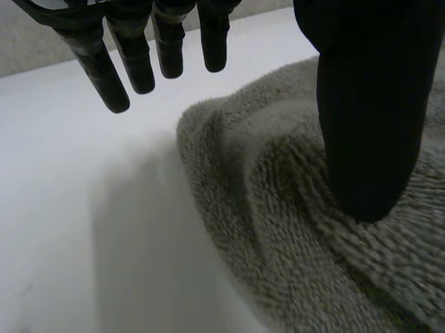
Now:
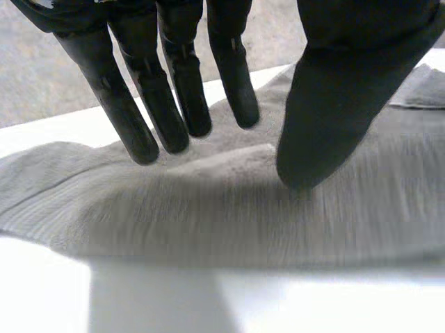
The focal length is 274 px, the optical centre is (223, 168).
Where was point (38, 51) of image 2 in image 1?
out of view
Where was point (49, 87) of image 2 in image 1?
[14, 35]
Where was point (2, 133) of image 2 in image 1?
out of view
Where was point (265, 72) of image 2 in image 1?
[266, 15]
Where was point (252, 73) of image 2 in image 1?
[251, 16]
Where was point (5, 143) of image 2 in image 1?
out of view
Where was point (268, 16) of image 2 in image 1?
out of view
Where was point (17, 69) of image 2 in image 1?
out of view
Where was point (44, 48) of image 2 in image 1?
out of view
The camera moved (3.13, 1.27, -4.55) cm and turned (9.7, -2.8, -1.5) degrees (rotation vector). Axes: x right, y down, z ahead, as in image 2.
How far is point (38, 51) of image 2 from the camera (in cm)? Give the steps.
Match in image 1: out of view, so can't triangulate
Depth by eye ≈ 58.6 cm
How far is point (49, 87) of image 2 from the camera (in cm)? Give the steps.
Match in image 1: (14, 35)
Lens distortion: small
With the camera's turn undone = (14, 35) rotated by (-9.7, 2.8, 1.5) degrees = (49, 87)
Parallax in x = 49 − 49 = 0 px, too small to triangulate
Depth by eye ≈ 61.9 cm
